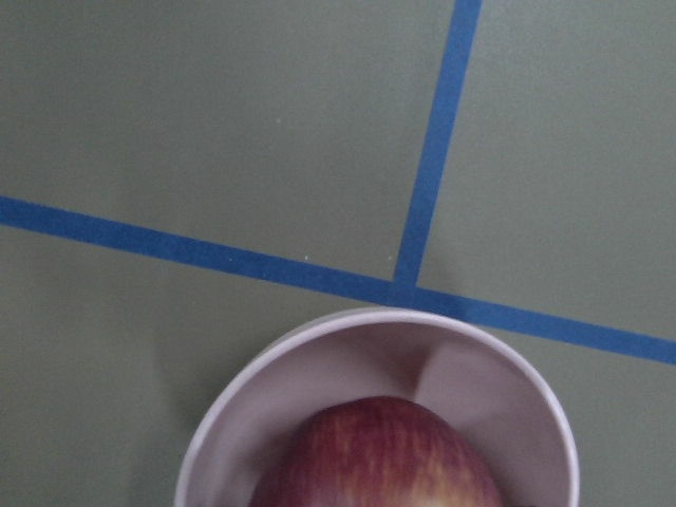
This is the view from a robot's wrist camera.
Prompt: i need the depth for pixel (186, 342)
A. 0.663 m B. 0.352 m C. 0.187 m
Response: C.

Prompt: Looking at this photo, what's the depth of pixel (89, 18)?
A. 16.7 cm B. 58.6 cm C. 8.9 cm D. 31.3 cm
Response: A.

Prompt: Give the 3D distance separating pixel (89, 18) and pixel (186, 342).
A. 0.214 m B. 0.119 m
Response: B.

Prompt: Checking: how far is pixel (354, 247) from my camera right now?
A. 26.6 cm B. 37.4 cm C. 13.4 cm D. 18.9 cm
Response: D.

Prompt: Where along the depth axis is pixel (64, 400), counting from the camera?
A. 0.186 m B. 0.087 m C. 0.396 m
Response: A.

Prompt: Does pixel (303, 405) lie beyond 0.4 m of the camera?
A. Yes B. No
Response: B.

